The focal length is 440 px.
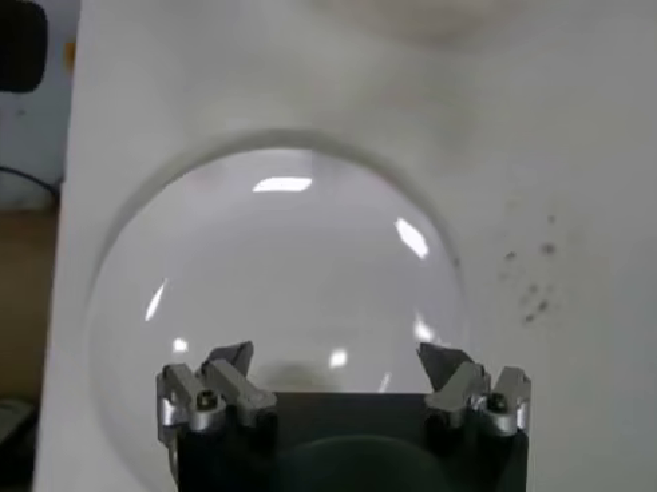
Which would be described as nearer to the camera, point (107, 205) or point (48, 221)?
point (107, 205)

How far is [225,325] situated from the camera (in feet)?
1.23

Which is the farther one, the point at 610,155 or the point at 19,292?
the point at 19,292

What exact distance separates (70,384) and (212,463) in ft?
0.95

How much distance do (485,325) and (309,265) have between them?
0.598ft

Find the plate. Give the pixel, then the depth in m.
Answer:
(287, 269), 0.384 m

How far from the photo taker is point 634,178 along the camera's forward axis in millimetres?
453

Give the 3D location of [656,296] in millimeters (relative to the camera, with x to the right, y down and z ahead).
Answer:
(338, 52, 457)

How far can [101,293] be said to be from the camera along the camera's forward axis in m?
0.34

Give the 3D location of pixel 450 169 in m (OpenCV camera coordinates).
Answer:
(0.115, -0.073, 0.418)

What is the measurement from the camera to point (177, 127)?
0.37 metres

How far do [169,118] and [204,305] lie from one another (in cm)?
16.3

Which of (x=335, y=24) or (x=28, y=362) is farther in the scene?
(x=28, y=362)

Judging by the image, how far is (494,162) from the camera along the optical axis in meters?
0.43

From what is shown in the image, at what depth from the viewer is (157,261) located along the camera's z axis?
14.02 inches

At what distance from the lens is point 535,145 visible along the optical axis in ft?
1.42

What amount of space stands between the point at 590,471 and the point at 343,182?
381mm

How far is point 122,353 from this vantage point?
13.79 inches
